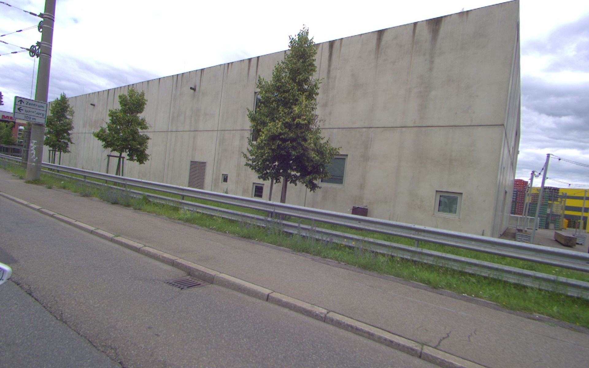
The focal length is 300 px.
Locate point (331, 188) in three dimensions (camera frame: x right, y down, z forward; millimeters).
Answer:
(1491, -147, 12577)

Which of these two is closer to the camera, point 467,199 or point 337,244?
point 337,244

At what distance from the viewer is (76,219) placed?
7835 millimetres

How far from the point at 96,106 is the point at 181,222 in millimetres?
25487

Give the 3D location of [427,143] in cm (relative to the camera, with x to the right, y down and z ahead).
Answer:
(453, -159, 1039)

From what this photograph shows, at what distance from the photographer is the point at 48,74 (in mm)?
14631

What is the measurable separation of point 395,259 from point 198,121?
15.3 meters

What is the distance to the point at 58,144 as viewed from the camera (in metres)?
21.6

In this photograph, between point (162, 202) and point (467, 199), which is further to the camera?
point (162, 202)

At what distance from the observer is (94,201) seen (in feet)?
36.8

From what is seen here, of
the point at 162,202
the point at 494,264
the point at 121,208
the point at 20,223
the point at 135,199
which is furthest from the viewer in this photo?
the point at 135,199

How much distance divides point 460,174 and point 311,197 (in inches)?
228

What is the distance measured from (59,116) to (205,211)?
20149mm

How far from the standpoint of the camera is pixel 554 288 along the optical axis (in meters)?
5.17

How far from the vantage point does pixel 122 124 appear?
1559cm

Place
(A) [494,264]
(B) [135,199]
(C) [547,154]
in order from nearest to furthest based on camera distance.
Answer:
(A) [494,264] < (C) [547,154] < (B) [135,199]

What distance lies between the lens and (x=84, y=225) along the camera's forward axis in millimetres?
7271

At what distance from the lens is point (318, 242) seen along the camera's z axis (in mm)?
7533

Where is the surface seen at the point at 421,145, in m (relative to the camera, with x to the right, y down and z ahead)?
(4.35, -1.55, 10.51)

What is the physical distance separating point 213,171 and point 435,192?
11756 mm

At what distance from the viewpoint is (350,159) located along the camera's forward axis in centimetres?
1212

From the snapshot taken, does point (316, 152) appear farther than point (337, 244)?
Yes

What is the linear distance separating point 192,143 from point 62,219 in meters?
11.4
